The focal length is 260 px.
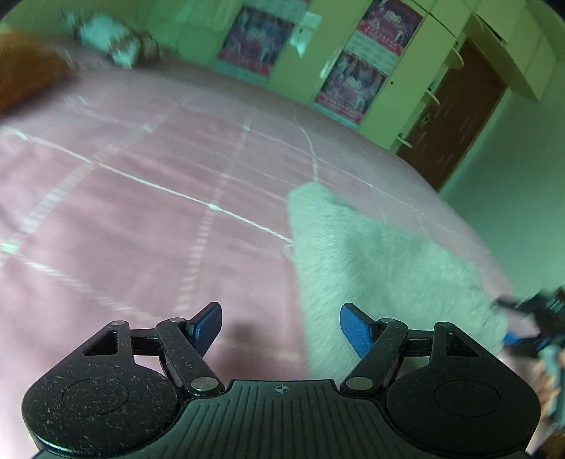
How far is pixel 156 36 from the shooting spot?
1.24m

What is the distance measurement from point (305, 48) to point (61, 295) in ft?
6.20

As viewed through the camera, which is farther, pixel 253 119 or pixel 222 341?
pixel 253 119

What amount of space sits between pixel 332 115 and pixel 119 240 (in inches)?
74.09

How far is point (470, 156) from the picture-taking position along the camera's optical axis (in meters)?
2.33

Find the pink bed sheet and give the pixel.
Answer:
(141, 212)

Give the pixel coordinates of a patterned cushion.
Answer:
[109, 39]

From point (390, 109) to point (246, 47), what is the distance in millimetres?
1135

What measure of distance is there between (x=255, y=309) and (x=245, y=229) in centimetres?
10.3

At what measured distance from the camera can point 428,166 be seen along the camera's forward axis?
248.1cm

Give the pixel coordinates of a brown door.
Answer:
[456, 117]

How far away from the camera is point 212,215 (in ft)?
0.93

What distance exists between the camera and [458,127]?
7.098ft

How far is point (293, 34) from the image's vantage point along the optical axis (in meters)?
1.34

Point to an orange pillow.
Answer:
(28, 71)

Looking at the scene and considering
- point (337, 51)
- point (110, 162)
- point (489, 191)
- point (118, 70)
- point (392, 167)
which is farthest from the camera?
point (489, 191)

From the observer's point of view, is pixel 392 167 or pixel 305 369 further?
pixel 392 167

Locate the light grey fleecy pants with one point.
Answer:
[381,268]

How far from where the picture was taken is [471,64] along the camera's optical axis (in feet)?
5.49

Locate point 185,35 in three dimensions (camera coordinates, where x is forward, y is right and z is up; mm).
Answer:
(1279, -666, 1415)

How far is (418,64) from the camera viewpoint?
56.68 inches

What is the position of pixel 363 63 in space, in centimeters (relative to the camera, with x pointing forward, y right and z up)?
(147.6, 56.0, 127.7)
